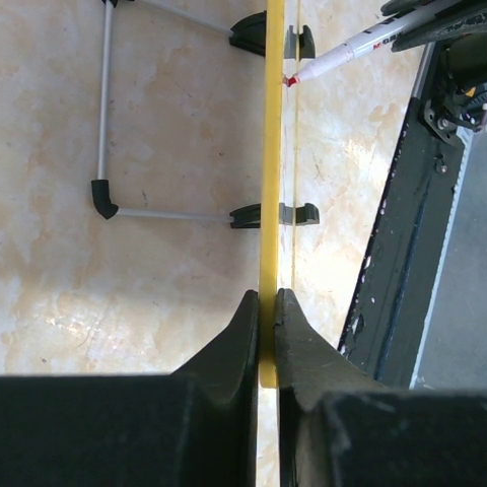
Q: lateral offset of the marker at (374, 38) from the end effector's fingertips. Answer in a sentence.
Measured left/right from the fingertips, the marker at (374, 38) sits 0.048 m to the right.
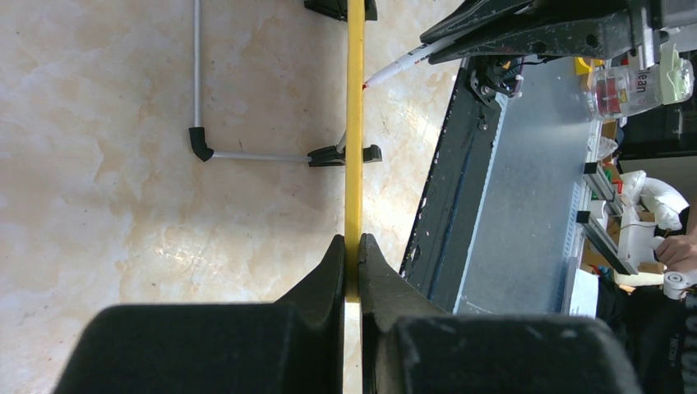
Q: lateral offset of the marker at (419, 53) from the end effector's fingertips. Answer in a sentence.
Measured left/right from the fingertips, the marker at (419, 53) sits 0.047 m to the right.
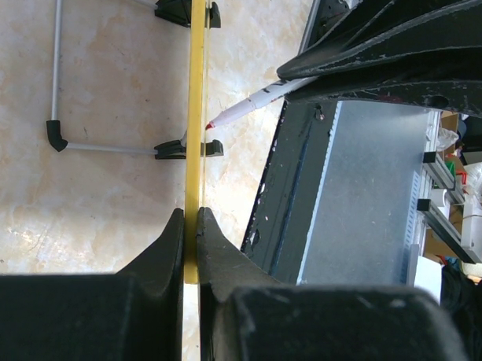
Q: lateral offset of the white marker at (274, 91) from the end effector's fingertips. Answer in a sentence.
Measured left/right from the fingertips, the white marker at (274, 91) sits 0.048 m to the right.
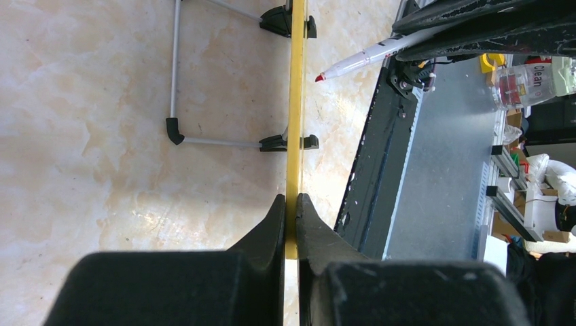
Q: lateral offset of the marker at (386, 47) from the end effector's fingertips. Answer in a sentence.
Measured left/right from the fingertips, the marker at (386, 47) sits 0.054 m to the right.
